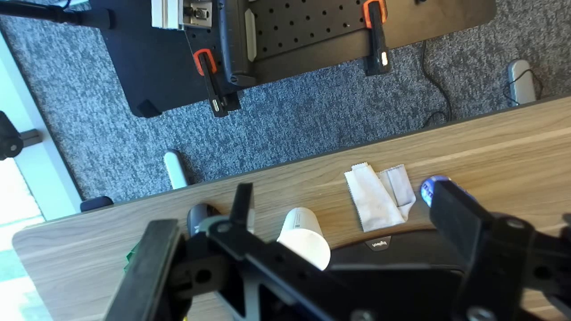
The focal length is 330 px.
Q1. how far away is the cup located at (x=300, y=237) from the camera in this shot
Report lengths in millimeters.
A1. 498

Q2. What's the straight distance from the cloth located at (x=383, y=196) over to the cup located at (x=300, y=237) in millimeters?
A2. 173

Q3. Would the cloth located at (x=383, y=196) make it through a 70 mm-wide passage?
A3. No

